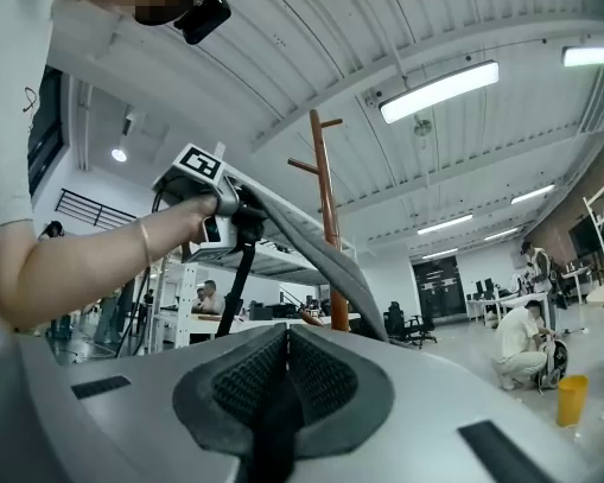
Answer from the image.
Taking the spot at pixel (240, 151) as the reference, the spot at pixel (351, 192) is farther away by 0.92 m.
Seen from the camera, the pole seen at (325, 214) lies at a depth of 0.39 m.
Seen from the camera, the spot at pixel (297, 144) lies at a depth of 1.95 m.
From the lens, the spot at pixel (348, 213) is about 3.17 m away.
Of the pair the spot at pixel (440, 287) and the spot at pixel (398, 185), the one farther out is the spot at pixel (440, 287).
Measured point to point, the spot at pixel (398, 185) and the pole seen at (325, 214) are 2.87 m apart.
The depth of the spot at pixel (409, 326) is 3.97 m.
